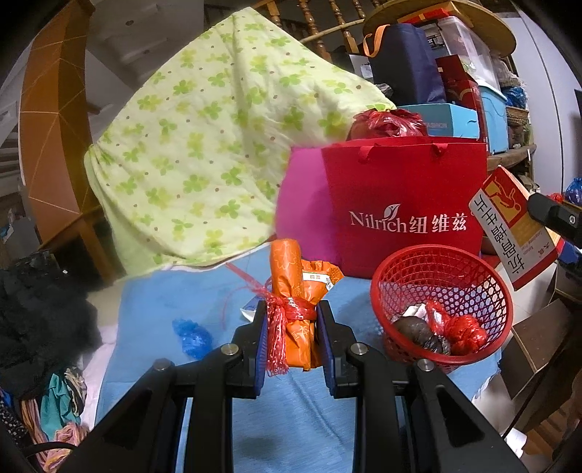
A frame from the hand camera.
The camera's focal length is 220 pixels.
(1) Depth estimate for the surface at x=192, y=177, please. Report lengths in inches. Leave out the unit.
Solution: 39
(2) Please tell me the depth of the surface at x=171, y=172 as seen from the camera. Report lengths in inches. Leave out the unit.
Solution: 37
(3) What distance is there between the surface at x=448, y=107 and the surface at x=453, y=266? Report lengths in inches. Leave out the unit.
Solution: 19
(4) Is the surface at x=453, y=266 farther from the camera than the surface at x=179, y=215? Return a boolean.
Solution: false
